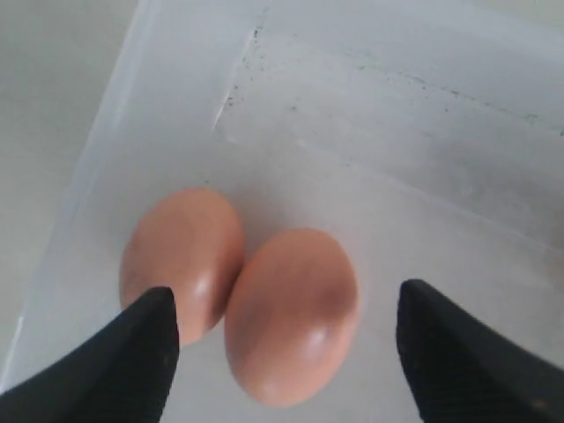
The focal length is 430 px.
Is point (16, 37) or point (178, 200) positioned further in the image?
point (16, 37)

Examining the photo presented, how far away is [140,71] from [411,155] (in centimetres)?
11.9

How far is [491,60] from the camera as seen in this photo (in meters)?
0.151

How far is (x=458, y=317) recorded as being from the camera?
0.094 meters

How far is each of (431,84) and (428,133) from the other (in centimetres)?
1.7

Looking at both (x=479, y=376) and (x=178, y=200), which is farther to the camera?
(x=178, y=200)

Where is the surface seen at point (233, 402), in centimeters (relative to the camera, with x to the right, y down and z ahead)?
(-2.0, 8.5, 18.0)

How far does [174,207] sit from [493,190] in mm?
110

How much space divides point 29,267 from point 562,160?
22.6 centimetres

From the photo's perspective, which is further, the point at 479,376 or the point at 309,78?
the point at 309,78

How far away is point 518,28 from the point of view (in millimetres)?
149

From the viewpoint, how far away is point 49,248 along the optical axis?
204mm

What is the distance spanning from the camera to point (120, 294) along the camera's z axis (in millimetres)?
150

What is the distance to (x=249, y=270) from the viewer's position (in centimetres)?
13.8

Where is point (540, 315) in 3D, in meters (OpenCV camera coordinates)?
(0.088, 0.041, 0.149)

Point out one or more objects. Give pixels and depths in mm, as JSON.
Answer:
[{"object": "box floor", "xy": [414, 240], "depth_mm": 159}]

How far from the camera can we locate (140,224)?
147 millimetres

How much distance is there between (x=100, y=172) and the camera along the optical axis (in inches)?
7.69
